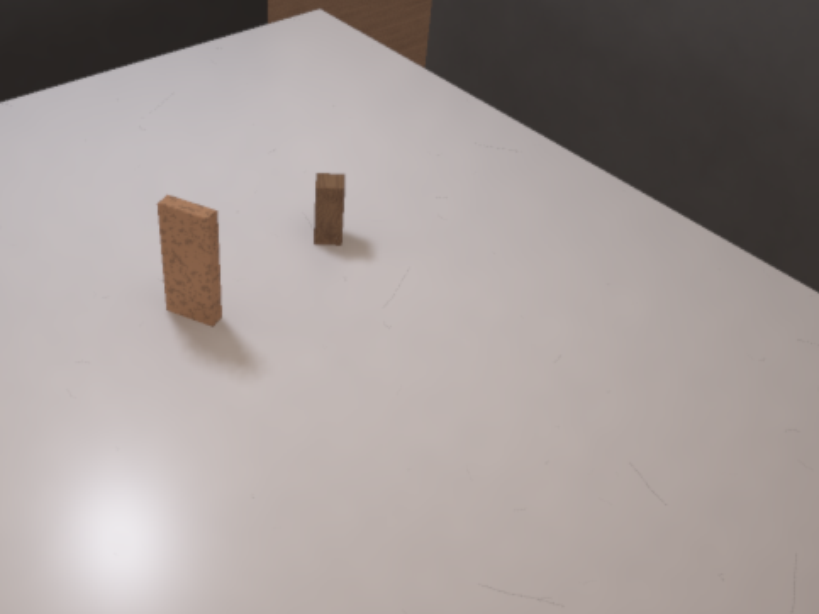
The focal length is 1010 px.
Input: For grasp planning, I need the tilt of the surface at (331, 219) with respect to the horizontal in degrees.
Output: 90
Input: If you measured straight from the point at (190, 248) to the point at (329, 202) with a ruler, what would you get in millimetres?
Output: 152
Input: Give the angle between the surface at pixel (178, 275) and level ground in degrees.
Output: 90
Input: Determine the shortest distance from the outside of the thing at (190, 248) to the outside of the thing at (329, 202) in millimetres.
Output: 124
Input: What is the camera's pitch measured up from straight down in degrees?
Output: 50
